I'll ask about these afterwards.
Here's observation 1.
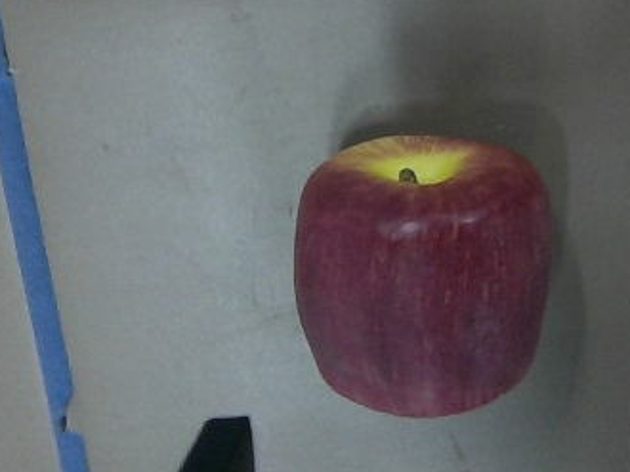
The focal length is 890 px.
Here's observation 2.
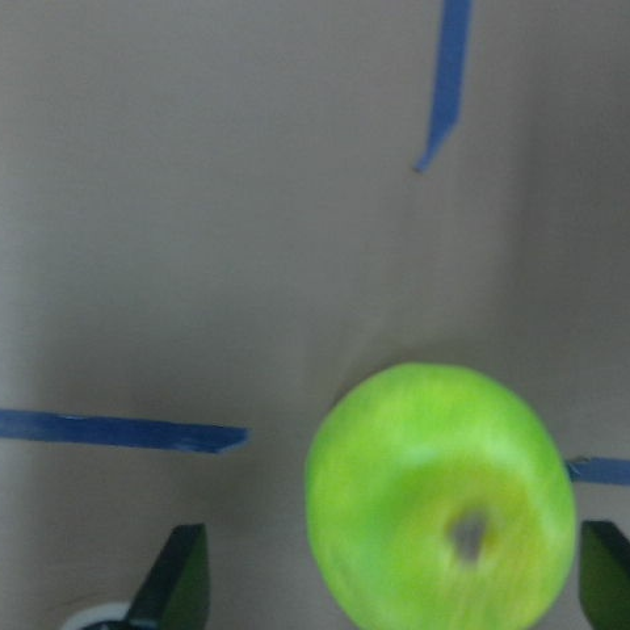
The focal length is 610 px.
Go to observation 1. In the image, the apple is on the right.
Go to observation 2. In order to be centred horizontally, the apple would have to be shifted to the left.
